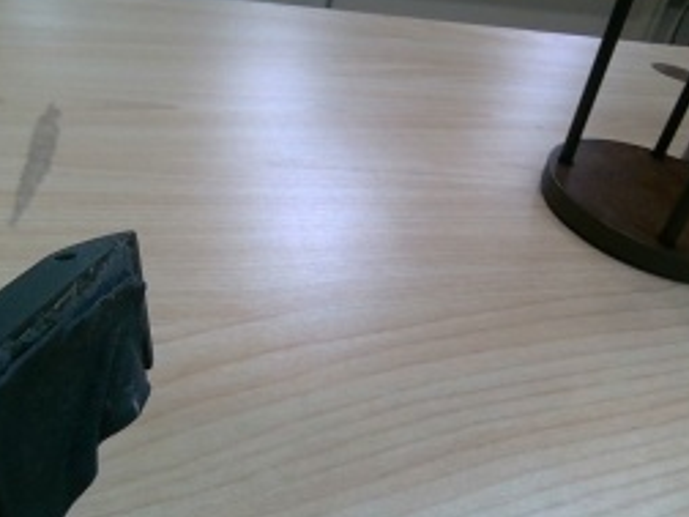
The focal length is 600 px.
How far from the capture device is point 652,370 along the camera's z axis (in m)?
0.19

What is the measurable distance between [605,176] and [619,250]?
5.2 cm

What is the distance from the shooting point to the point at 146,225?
0.687ft

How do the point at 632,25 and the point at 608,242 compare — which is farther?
the point at 632,25

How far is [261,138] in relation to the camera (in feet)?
0.90

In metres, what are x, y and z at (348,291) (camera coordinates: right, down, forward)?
(0.002, 0.011, 0.198)

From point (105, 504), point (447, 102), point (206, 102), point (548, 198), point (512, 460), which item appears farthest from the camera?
point (447, 102)

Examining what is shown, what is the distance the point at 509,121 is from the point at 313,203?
0.16 meters

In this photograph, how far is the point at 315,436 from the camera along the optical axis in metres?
0.15

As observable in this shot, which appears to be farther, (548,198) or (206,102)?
(206,102)

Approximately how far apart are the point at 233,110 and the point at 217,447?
0.19 meters

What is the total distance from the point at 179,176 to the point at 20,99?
0.09m

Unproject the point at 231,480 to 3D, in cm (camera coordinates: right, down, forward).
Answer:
(-2.6, 5.1, 13.9)

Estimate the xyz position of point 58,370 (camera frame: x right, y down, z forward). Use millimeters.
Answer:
(-32, 12, 68)

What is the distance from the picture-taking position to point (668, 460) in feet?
0.52

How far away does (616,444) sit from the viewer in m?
0.16

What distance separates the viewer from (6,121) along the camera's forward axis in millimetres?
252

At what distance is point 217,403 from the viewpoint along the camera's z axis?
155 mm

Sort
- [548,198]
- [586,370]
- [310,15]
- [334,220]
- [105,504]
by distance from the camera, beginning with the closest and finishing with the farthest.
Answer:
[105,504] → [586,370] → [334,220] → [548,198] → [310,15]

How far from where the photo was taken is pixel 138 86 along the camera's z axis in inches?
11.77

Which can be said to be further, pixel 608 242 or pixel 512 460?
pixel 608 242

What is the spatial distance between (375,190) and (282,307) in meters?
0.09

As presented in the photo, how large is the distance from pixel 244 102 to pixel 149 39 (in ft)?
0.31
